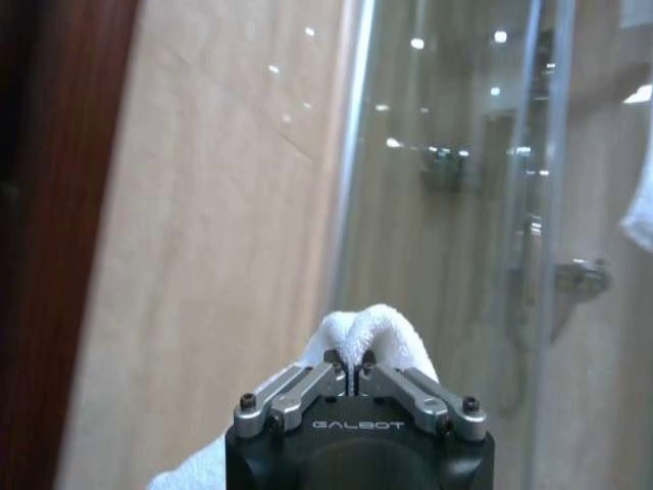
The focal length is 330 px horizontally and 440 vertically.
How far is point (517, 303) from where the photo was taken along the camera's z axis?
1.990ft

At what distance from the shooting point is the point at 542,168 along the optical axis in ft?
2.045

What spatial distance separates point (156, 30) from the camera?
416mm

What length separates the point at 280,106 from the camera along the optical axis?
0.619 metres

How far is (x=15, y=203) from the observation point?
33.2cm

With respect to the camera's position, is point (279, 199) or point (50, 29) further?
point (279, 199)

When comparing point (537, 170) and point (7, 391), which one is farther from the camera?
point (537, 170)

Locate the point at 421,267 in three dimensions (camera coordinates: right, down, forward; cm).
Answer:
(19.5, 3.0, 72.1)

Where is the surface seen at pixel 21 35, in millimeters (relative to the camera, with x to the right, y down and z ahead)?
(-334, -173, 357)

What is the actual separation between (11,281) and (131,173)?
0.459ft

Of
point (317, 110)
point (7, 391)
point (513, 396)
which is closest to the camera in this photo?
point (7, 391)

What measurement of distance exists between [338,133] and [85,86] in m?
0.535

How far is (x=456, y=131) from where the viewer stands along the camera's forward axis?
725mm

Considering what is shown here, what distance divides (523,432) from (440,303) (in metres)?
0.224

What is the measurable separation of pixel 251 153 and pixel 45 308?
32.5 cm

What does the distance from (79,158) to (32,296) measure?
111 mm

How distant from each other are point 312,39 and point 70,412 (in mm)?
616

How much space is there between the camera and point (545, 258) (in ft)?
1.991

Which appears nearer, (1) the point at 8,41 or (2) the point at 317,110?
(1) the point at 8,41

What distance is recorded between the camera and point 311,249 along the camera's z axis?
0.734 meters

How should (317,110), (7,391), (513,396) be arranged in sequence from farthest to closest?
(317,110)
(513,396)
(7,391)

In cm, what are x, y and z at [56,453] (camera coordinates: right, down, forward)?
(-28.5, 15.8, 34.1)

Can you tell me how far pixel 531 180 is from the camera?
2.033 ft
